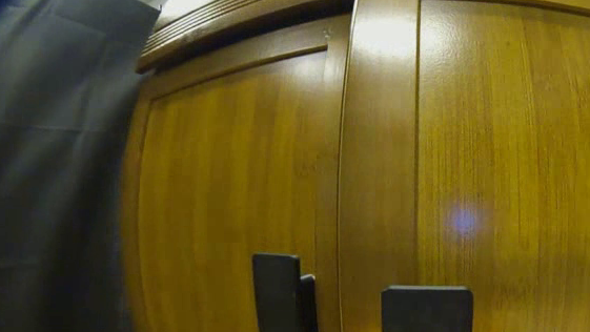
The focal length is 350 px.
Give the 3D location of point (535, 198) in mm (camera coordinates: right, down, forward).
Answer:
(109, 13, 125)

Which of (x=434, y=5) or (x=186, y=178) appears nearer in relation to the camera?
(x=434, y=5)

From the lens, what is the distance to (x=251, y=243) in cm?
24.3

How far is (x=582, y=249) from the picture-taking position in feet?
0.357

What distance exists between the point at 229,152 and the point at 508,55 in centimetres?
20.9

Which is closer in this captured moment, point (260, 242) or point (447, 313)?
point (447, 313)

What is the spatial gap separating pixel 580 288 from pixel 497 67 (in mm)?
136

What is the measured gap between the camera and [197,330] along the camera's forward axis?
0.892 ft

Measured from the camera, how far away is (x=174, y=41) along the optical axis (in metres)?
0.328

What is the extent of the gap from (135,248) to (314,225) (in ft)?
0.740

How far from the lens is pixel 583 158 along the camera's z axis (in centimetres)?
11.7

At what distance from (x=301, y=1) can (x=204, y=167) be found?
16.9 centimetres

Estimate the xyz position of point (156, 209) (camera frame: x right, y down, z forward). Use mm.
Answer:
(-140, 40, 311)

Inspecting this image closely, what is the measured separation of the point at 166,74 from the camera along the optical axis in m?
0.338

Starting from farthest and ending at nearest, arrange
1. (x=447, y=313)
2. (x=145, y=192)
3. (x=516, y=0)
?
(x=145, y=192), (x=516, y=0), (x=447, y=313)

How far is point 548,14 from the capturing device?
135 millimetres

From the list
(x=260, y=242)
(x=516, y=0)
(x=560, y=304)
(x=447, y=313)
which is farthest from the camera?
(x=260, y=242)

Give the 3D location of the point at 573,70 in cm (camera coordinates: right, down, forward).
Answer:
(13.5, -6.7, 12.5)

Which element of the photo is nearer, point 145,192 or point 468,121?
point 468,121

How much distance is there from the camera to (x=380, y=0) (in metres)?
0.181

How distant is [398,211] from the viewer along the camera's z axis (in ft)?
0.486

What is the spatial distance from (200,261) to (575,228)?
0.273 meters

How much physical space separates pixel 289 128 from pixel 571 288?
0.209 metres
